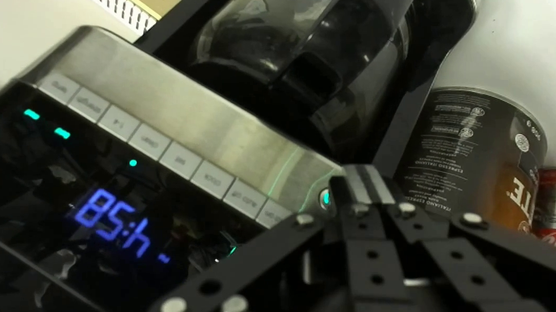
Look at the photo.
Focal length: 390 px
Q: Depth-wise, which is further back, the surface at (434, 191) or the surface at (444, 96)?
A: The surface at (444, 96).
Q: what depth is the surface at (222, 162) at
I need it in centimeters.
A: ~17.3 centimeters.
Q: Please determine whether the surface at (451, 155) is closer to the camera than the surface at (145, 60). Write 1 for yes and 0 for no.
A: 0
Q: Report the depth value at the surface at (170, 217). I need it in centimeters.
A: ~16.3 centimeters.
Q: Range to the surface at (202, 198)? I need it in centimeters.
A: ~16.6 centimeters.
